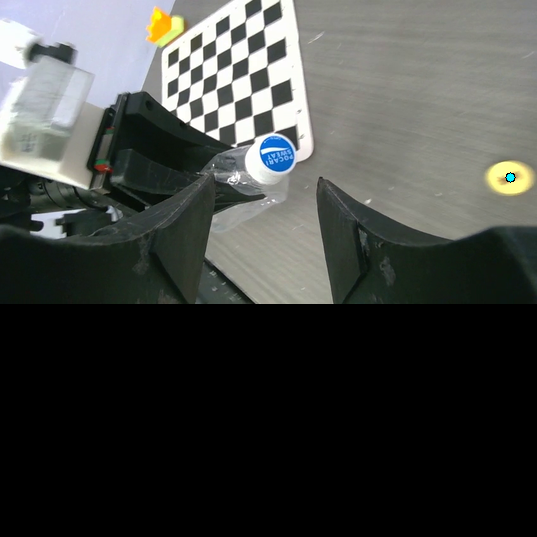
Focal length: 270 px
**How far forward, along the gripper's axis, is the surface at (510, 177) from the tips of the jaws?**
approximately 2.1 inches

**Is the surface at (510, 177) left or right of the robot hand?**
right

